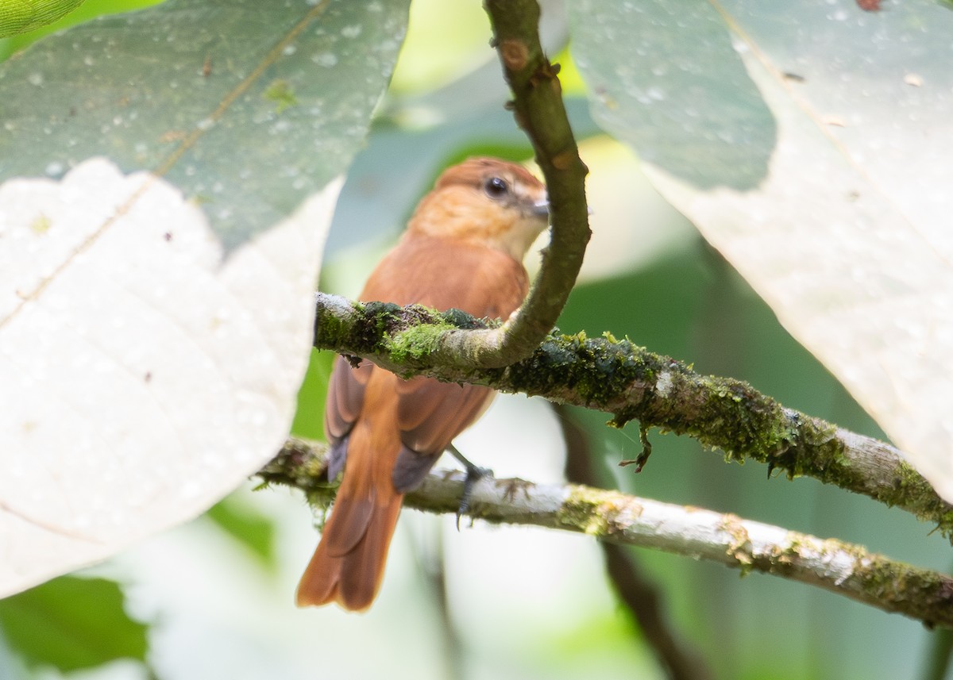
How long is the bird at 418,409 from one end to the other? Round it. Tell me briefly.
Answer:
Probably 0.18 m.
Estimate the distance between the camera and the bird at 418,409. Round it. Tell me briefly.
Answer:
Roughly 0.57 m.
